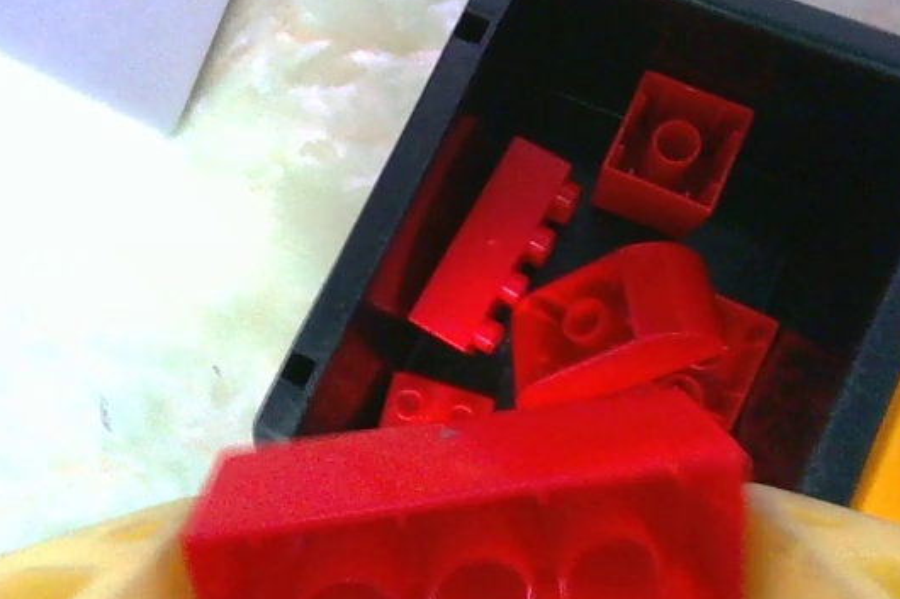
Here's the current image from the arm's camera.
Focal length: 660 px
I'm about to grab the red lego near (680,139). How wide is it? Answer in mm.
31 millimetres.
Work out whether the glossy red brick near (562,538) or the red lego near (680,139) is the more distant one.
The red lego.
